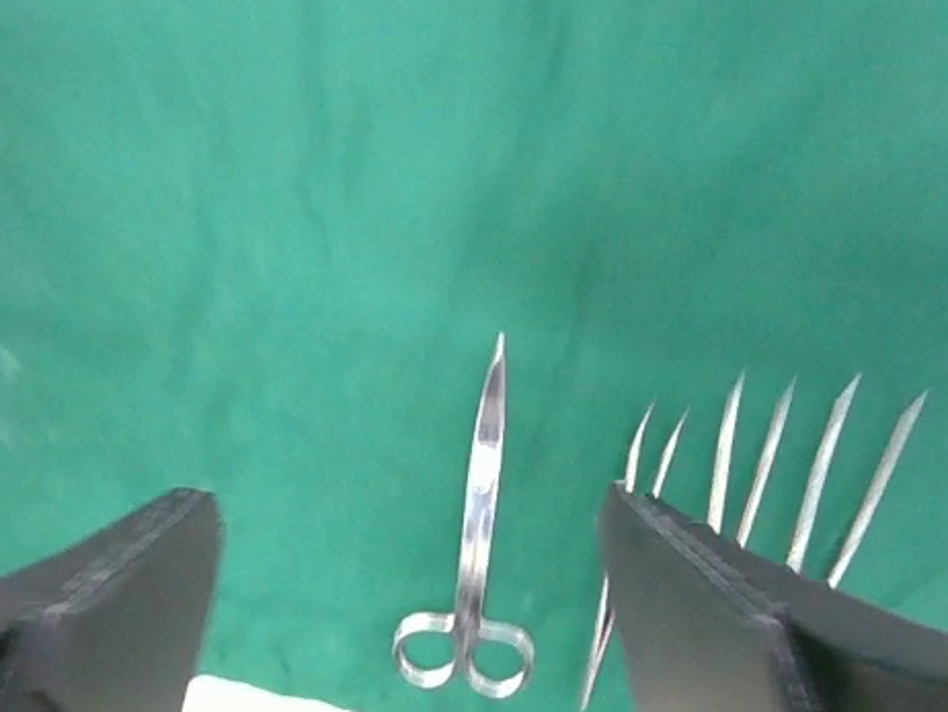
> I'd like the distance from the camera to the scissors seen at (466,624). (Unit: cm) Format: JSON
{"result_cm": 29.7}
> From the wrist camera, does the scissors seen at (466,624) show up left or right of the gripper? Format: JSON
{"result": "right"}
